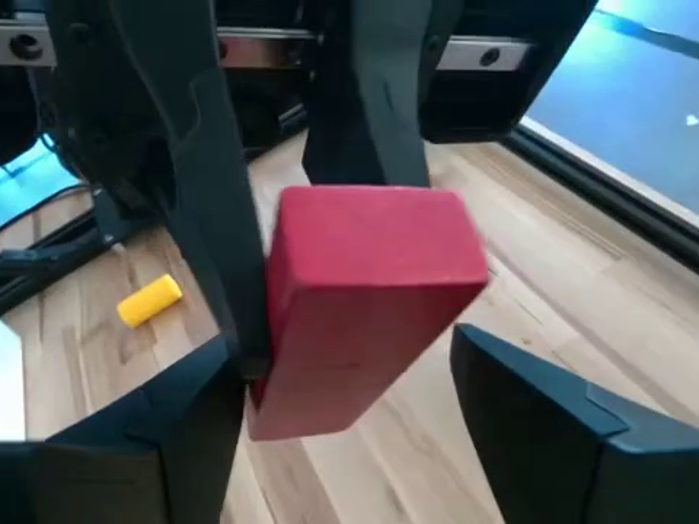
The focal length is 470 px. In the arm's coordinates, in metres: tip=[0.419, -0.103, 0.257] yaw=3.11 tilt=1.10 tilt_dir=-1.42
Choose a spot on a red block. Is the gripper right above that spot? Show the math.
Red block: at (377, 275)
Spot straight below the gripper: below the picture
Error right in the picture ~ 0.014 m
Error up in the picture ~ -0.018 m, after correcting for the viewing angle (in raw pixels, the point is above the landing spot)
Picture right, in the arm's axes = (cos(yaw), sin(yaw)) = (cos(3.11), sin(3.11)) = (-1.000, 0.032)
Picture up, in the arm's axes = (-sin(yaw), cos(yaw)) = (-0.032, -1.000)
Move = error right * picture right + error up * picture up = 0.014 * (-1.000, 0.032) + (-0.018) * (-0.032, -1.000) = (-0.013, 0.018) m
New position = tip + move = (0.419, -0.103) + (-0.013, 0.018) = (0.406, -0.085) m
Length of the move = sqrt((-0.013)**2 + 0.018**2) = 0.022 m
Lined up (within 0.02 m)? 0.022 >= 0.02, so no
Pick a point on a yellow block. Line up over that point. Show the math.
Yellow block: at (160, 293)
Spot straight below the gripper: below the picture
Error right in the picture ~ -0.256 m
Error up in the picture ~ 0.240 m
Picture right, in the arm's axes = (cos(yaw), sin(yaw)) = (cos(3.11), sin(3.11)) = (-1.000, 0.032)
Picture up, in the arm's axes = (-sin(yaw), cos(yaw)) = (-0.032, -1.000)
Move = error right * picture right + error up * picture up = -0.256 * (-1.000, 0.032) + 0.240 * (-0.032, -1.000) = (0.248, -0.248) m
New position = tip + move = (0.419, -0.103) + (0.248, -0.248) = (0.667, -0.351) m
Length of the move = sqrt(0.248**2 + (-0.248)**2) = 0.351 m
Lined up to begin with (within 0.02 m)? 0.351 >= 0.02, so no
